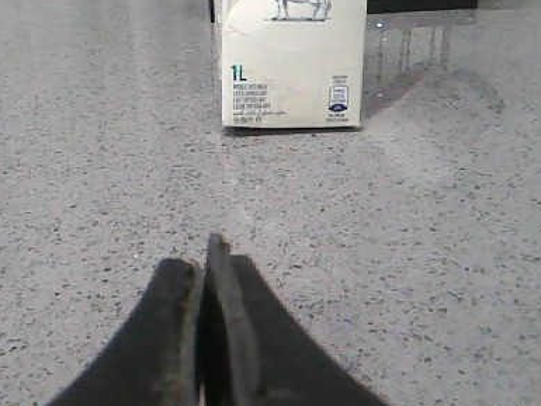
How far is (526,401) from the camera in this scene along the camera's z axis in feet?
0.695

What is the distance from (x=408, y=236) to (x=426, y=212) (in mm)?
22

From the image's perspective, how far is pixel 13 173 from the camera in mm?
337

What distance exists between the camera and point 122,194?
12.51 inches

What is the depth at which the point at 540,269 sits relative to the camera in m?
0.267

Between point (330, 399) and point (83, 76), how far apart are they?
42.7 centimetres

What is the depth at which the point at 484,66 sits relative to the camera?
0.466 meters

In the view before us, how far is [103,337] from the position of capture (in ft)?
0.758

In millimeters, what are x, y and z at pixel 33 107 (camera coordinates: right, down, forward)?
(-149, -59, 417)

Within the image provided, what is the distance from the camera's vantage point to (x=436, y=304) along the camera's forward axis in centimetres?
24.9

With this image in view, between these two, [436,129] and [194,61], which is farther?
[194,61]

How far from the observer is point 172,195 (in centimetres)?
31.6

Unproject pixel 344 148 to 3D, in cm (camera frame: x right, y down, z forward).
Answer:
(3.8, -2.8, 35.9)

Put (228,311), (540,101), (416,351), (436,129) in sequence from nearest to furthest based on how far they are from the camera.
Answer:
1. (228,311)
2. (416,351)
3. (436,129)
4. (540,101)

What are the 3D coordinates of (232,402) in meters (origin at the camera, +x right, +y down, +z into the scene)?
(-0.005, 0.024, 0.085)

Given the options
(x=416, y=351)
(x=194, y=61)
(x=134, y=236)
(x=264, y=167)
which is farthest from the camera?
(x=194, y=61)

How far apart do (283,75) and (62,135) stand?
12.9 centimetres

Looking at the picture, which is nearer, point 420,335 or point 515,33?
point 420,335

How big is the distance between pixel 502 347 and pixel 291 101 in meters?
0.176

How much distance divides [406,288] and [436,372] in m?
0.041

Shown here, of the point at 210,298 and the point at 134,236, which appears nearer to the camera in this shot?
the point at 210,298

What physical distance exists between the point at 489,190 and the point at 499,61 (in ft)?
0.611

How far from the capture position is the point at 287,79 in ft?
1.170
